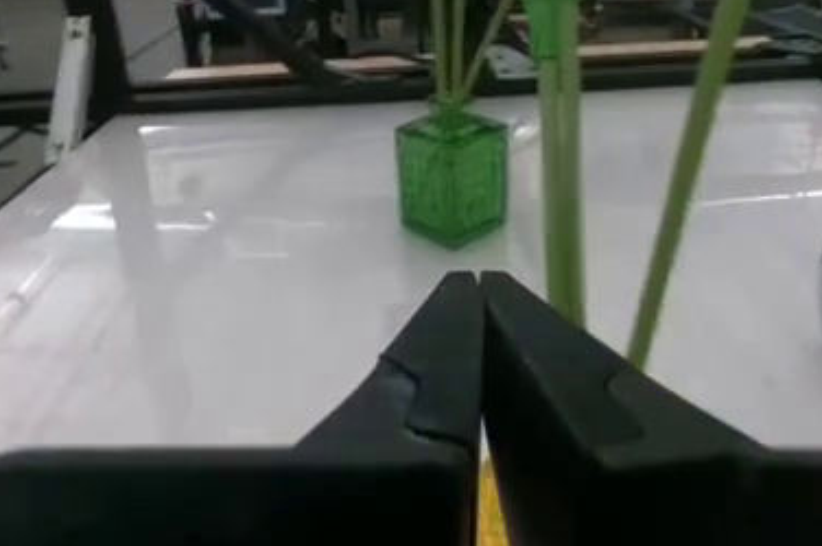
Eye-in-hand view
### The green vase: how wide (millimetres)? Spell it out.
Seventy millimetres.

